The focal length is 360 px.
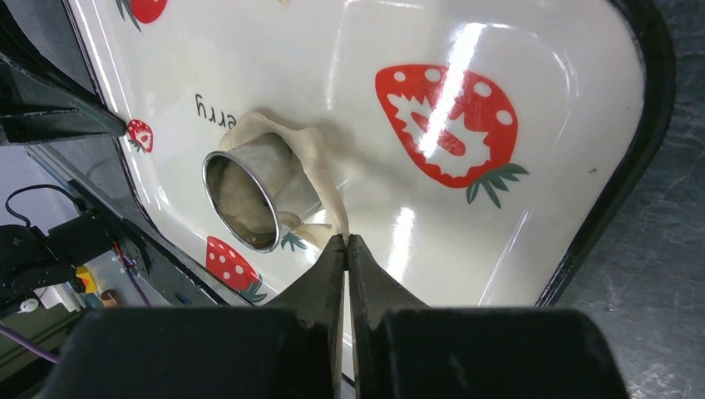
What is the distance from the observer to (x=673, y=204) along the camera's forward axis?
0.357 feet

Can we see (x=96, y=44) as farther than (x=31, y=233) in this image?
No

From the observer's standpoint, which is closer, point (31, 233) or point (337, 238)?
point (337, 238)

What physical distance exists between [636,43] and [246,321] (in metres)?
0.12

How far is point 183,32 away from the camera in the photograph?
0.690ft

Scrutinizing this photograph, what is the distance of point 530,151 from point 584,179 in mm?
19

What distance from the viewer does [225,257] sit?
0.32m

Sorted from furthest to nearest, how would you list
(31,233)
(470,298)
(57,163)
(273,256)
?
(57,163) > (31,233) > (273,256) > (470,298)

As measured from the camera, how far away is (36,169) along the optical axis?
67.8 cm

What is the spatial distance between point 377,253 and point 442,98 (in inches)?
3.65

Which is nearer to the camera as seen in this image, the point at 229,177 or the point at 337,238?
the point at 337,238

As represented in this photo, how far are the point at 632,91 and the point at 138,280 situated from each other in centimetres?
65.0

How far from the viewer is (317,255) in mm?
234

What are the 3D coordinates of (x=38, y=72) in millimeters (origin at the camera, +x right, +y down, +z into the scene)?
(-238, -98, 271)

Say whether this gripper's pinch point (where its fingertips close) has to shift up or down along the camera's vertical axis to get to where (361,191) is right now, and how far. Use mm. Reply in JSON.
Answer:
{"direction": "up", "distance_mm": 22}

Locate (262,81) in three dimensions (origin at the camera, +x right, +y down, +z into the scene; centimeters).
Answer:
(-4.7, -6.3, 18.9)

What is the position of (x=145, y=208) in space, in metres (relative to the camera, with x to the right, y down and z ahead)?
(-0.215, 0.007, 0.373)

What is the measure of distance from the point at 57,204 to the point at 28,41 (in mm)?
568

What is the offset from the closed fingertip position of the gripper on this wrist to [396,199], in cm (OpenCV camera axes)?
(2.3, -1.8, 2.2)

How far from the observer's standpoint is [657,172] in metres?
0.11

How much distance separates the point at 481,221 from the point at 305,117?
98mm

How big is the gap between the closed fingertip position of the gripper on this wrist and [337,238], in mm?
14

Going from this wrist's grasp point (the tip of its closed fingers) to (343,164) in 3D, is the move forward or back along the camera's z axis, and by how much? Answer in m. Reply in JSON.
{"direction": "forward", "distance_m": 0.032}

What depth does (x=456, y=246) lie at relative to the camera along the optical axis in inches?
6.37

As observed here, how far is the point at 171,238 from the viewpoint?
0.38 meters

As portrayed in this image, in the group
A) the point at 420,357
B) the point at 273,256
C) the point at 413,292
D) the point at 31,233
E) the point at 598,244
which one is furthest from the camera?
the point at 31,233

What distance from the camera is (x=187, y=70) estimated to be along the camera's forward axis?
0.23 meters
